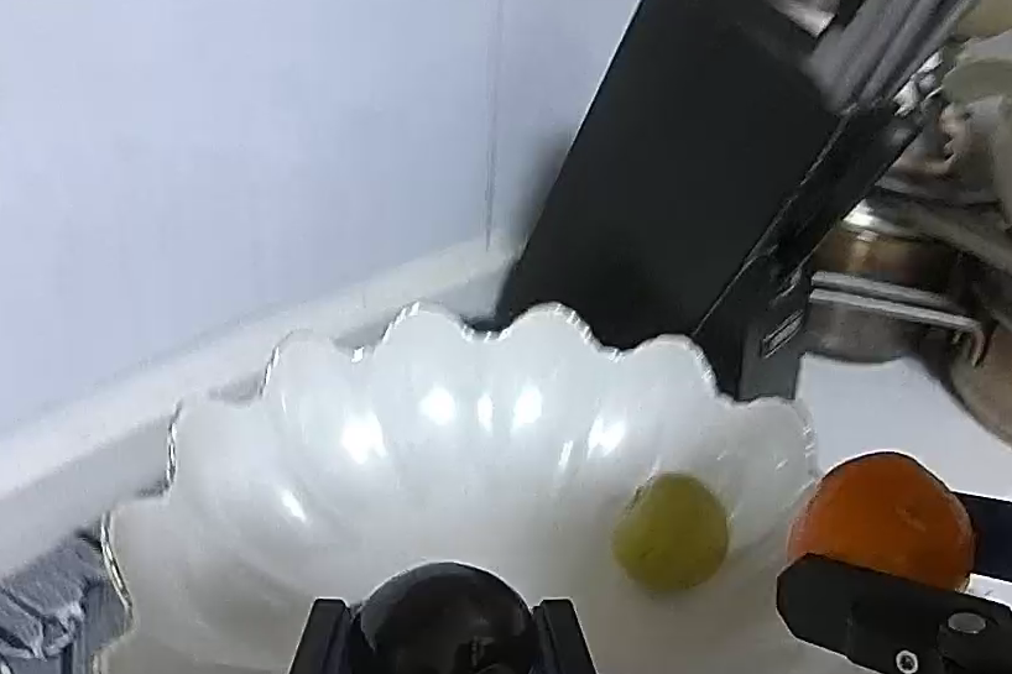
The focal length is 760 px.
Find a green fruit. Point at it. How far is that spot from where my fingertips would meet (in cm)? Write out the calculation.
Where the fingertips would meet: at (437, 625), depth: about 13.1 cm
Green fruit: at (672, 533), depth: about 28.2 cm
Ahead = object depth - fingertip depth = 28.2 - 13.1 = 15.1 cm
Right of the fingertips: about 9.0 cm
Down from the fingertips: about 0.6 cm
Distance = sqrt(ahead^2 + right^2 + down^2) = sqrt(15.1^2 + 9.0^2 + 0.6^2) = 17.6 cm
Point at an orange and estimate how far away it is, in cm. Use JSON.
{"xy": [879, 511], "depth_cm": 13.9}
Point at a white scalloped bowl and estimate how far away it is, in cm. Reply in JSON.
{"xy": [500, 454], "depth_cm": 35.4}
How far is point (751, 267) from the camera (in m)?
0.310
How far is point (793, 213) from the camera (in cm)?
28.7
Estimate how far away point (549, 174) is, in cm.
46.6
